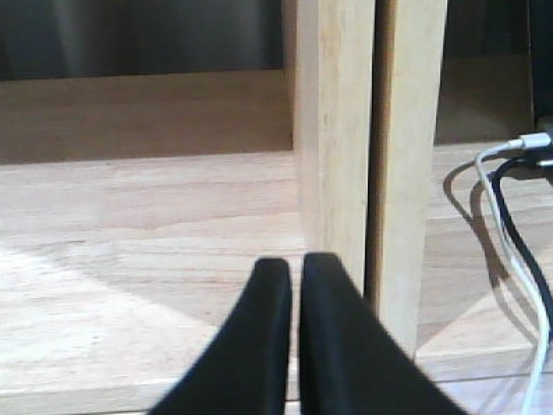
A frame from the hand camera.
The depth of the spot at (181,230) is 0.366 metres.
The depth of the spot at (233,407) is 0.076 metres.
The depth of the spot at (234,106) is 0.479 metres.
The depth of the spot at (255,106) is 0.477 metres.
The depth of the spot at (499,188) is 0.372 metres.
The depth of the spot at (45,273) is 0.344 metres.
